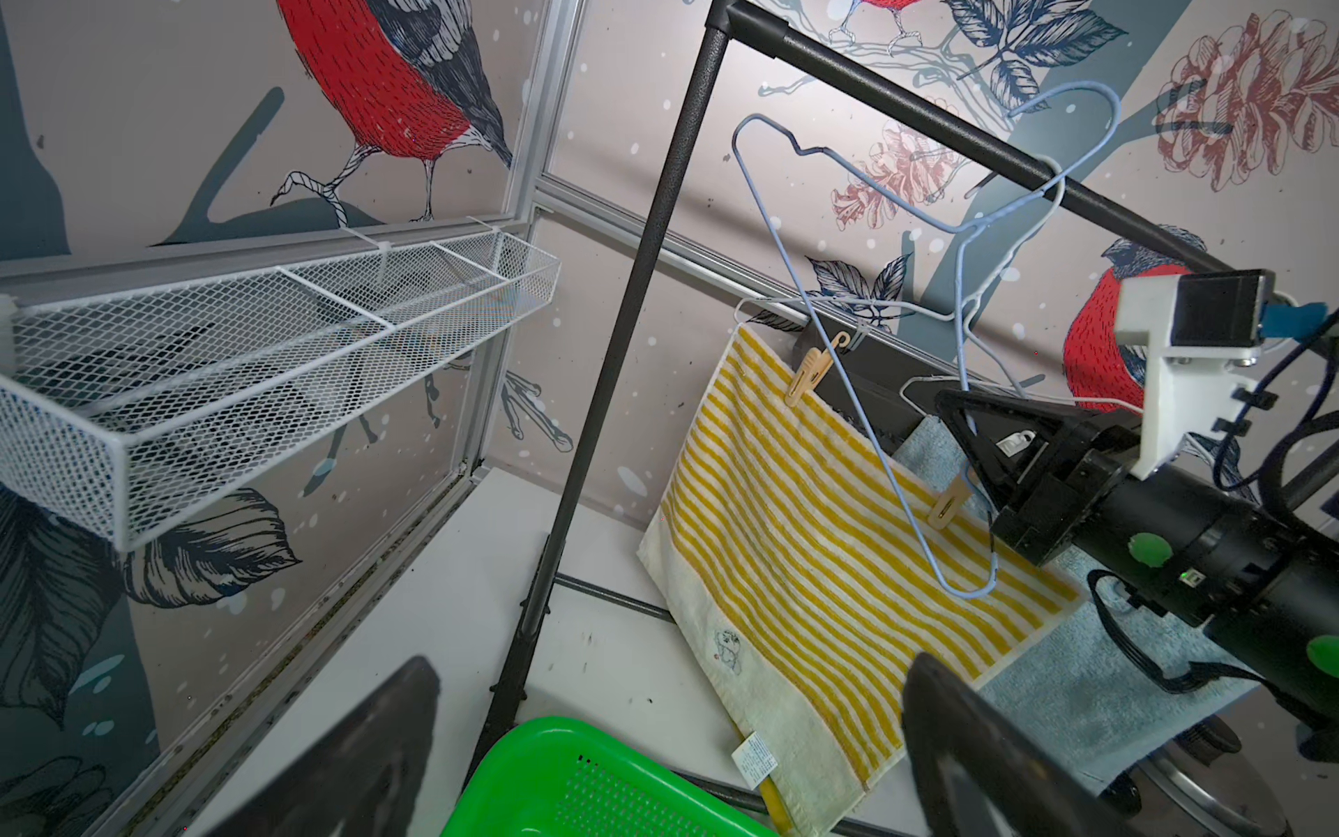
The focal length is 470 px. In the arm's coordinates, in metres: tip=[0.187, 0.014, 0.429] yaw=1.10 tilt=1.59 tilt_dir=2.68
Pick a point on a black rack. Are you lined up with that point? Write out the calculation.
Black rack: at (624, 326)
Going straight down, the gripper lands: below the image
Error right in the image ≈ -0.023 m
Error up in the image ≈ 0.297 m
Image right, in the arm's axes = (cos(yaw), sin(yaw)) = (cos(1.10), sin(1.10)) = (0.454, 0.891)
Image up, in the arm's axes = (-sin(yaw), cos(yaw)) = (-0.891, 0.454)
Move = error right × image right + error up × image up = -0.023 × (0.454, 0.891) + 0.297 × (-0.891, 0.454) = (-0.275, 0.114) m
Goal = tip + move = (0.187, 0.014) + (-0.275, 0.114) = (-0.088, 0.128) m
Length of the move = √((-0.275)² + 0.114²) = 0.298 m
Lined up (within 0.02 m)? 0.298 ≥ 0.02, so no
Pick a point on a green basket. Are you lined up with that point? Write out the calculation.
Green basket: at (602, 768)
Going straight down, the gripper lands: below the image
Error right in the image ≈ 0.080 m
Error up in the image ≈ 0.170 m
Image right, in the arm's axes = (cos(yaw), sin(yaw)) = (cos(1.10), sin(1.10)) = (0.454, 0.891)
Image up, in the arm's axes = (-sin(yaw), cos(yaw)) = (-0.891, 0.454)
Move = error right × image right + error up × image up = 0.080 × (0.454, 0.891) + 0.170 × (-0.891, 0.454) = (-0.115, 0.148) m
Goal = tip + move = (0.187, 0.014) + (-0.115, 0.148) = (0.072, 0.162) m
Length of the move = √((-0.115)² + 0.148²) = 0.187 m
Lined up (within 0.02 m)? 0.187 ≥ 0.02, so no
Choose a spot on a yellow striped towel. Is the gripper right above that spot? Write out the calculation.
Yellow striped towel: at (833, 549)
Going straight down, the gripper lands: below the image
Error right in the image ≈ 0.214 m
Error up in the image ≈ 0.261 m
Image right, in the arm's axes = (cos(yaw), sin(yaw)) = (cos(1.10), sin(1.10)) = (0.454, 0.891)
Image up, in the arm's axes = (-sin(yaw), cos(yaw)) = (-0.891, 0.454)
Move = error right × image right + error up × image up = 0.214 × (0.454, 0.891) + 0.261 × (-0.891, 0.454) = (-0.135, 0.309) m
Goal = tip + move = (0.187, 0.014) + (-0.135, 0.309) = (0.052, 0.323) m
Length of the move = √((-0.135)² + 0.309²) = 0.337 m
Lined up (within 0.02 m)? 0.337 ≥ 0.02, so no
